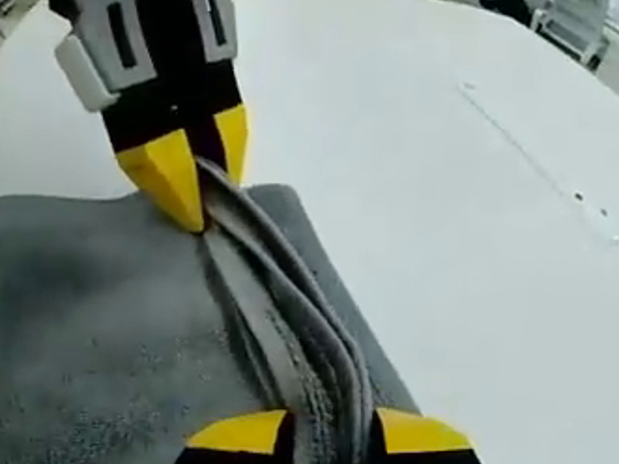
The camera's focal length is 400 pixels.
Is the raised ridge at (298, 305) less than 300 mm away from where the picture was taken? Yes.
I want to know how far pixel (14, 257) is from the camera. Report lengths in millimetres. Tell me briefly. Somewhere near 158 mm.
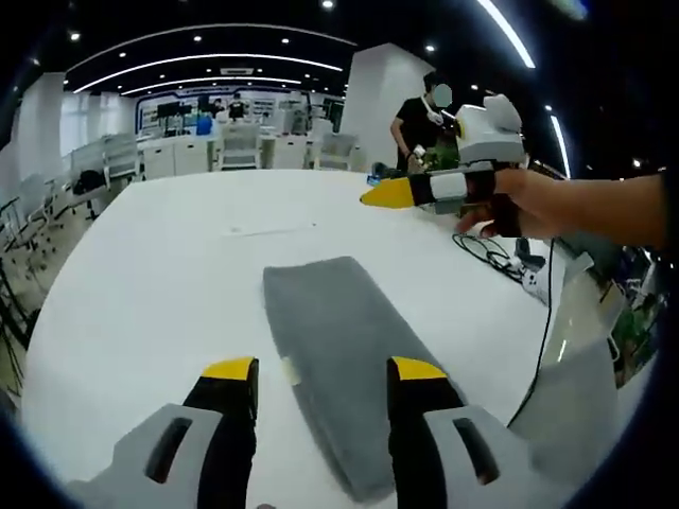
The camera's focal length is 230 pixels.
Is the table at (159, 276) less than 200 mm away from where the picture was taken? No.
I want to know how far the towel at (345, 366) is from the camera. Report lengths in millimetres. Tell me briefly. Somewhere near 264 mm.
